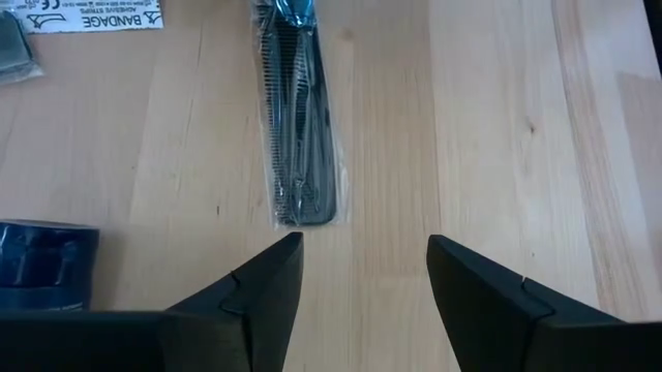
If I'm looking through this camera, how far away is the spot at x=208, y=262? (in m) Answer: The camera is 0.136 m from the spot at x=208, y=262.
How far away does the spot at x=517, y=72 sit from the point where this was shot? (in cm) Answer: I'd say 20.4 cm.
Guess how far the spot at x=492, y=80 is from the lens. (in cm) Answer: Maybe 19.8 cm.
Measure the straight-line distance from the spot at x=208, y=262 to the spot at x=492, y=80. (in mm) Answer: Roughly 184 mm in a straight line.
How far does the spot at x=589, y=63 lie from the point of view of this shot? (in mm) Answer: 223 mm from the camera.
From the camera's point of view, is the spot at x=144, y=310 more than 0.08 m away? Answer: Yes
